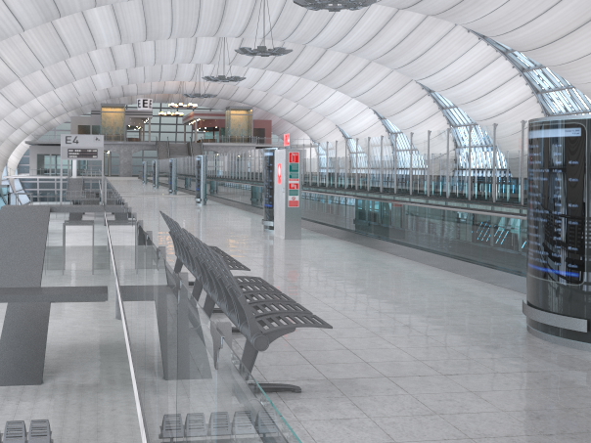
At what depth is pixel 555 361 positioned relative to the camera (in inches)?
263

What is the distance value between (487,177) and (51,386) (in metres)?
15.7

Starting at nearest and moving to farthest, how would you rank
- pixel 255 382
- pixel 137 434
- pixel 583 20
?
pixel 255 382
pixel 137 434
pixel 583 20

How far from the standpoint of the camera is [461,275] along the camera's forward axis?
1193 centimetres

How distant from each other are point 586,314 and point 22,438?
1479 cm

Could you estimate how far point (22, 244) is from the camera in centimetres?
2731

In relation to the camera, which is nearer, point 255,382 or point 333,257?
point 255,382

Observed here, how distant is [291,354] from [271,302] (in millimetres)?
661

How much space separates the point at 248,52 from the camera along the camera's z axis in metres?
58.0

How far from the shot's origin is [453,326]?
319 inches

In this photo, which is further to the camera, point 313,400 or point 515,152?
point 515,152

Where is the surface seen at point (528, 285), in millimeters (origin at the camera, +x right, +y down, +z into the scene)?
(2051, 554, 7794)

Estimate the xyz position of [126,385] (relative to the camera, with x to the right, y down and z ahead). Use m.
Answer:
(-4.94, 4.80, 25.56)

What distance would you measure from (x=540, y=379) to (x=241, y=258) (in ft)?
26.3

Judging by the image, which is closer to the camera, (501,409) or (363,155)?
(501,409)

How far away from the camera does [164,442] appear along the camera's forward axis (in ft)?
11.5

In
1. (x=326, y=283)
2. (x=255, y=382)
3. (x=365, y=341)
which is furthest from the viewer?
(x=326, y=283)

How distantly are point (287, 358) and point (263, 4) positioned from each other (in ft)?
190

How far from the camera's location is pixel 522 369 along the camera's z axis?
6.40 m

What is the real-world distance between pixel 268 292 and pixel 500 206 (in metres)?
7.82

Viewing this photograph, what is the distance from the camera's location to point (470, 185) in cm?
1549

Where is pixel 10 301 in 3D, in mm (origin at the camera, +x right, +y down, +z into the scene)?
(-7720, 2170, 23365)

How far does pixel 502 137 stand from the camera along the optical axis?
14.3 m
